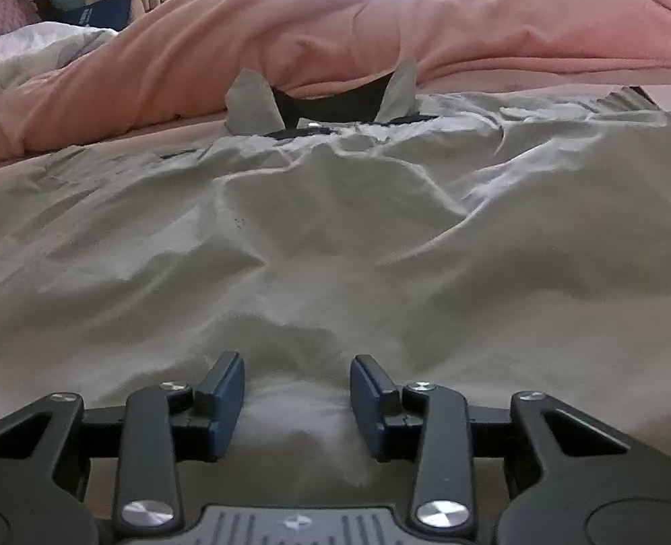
- For the point at [487, 203] and the point at [440, 460], whose distance to the camera is larger?
- the point at [487, 203]
- Which one is deeper in the image, the salmon-pink duvet at [429, 27] or the pale grey-green garment at [348, 230]?
- the salmon-pink duvet
- Could you tell me how far apart the pale grey-green garment at [348, 230] and the salmon-pink duvet at [429, 27] really are?
- about 51.2cm
- Which is more close to camera, the point at [661, 296] or the point at [641, 2]?
- the point at [661, 296]
